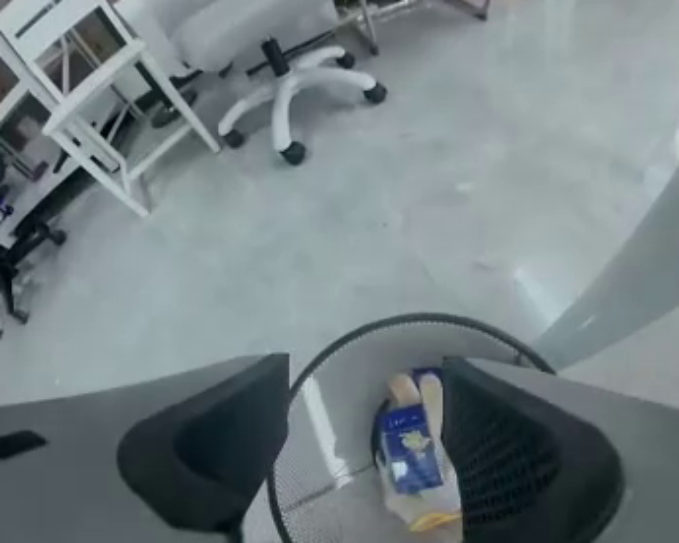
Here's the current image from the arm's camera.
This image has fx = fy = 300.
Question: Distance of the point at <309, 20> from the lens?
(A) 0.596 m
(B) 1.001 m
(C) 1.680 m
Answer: B

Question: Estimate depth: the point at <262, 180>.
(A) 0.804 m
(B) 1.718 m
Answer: A

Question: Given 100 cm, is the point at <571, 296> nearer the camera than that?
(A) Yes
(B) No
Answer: A

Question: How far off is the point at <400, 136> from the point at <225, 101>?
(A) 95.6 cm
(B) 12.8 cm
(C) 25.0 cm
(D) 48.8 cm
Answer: A

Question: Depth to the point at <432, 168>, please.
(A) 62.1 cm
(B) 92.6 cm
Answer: A

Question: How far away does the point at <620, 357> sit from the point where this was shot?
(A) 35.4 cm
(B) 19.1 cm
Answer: A

